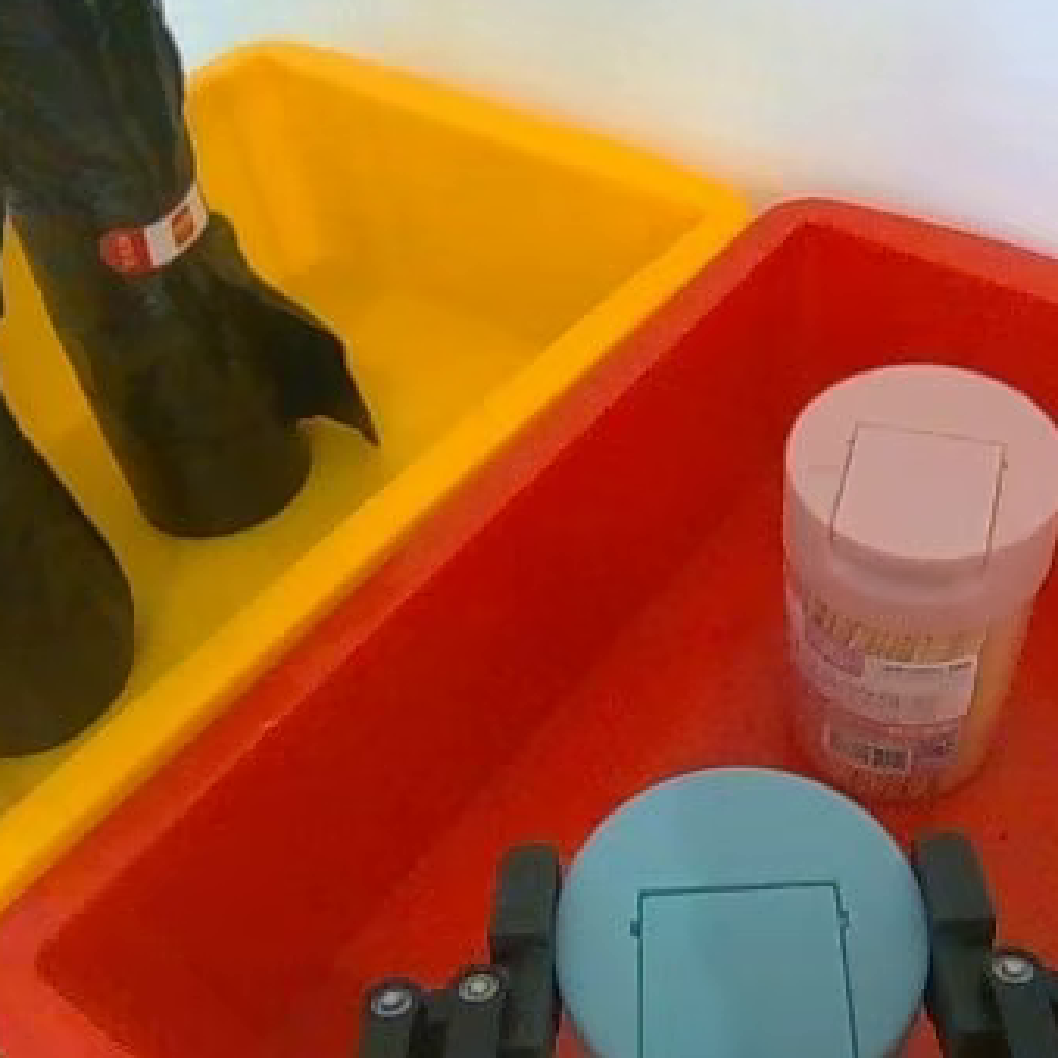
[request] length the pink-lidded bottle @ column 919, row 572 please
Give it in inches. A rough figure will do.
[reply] The actual length of the pink-lidded bottle @ column 919, row 572 is close to 3 inches.
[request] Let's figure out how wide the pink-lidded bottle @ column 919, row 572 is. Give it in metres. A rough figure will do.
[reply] The pink-lidded bottle @ column 919, row 572 is approximately 0.05 metres in width.
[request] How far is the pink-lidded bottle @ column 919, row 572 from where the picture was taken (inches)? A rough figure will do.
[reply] The camera is separated from the pink-lidded bottle @ column 919, row 572 by 8 inches.
